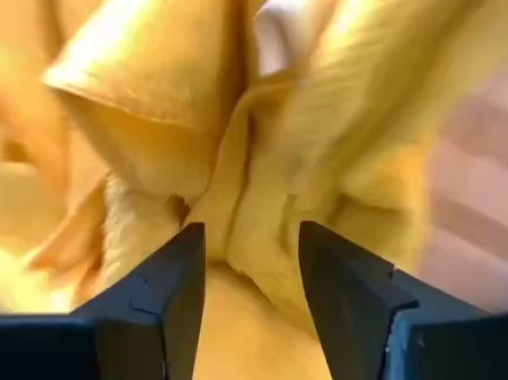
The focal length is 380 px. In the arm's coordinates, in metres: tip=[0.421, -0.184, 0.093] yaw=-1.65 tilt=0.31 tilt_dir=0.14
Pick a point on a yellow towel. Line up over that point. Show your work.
Yellow towel: at (343, 123)
Where the gripper would land: (257, 225)
Gap right in the image: about 0.024 m
Gap up in the image: about 0.033 m
Image right, in the arm's axes = (cos(yaw), sin(yaw)) = (cos(-1.65), sin(-1.65)) = (-0.079, -0.997)
Image up, in the arm's axes = (-sin(yaw), cos(yaw)) = (0.997, -0.079)
Move = gap right * image right + gap up * image up = 0.024 * (-0.079, -0.997) + 0.033 * (0.997, -0.079) = (0.031, -0.027) m
Goal = tip + move = (0.421, -0.184) + (0.031, -0.027) = (0.452, -0.211) m
Length of the move = sqrt(0.031^2 + (-0.027)^2) = 0.041 m
Lined up already (within 0.02 m)? 0.041 >= 0.02, so no
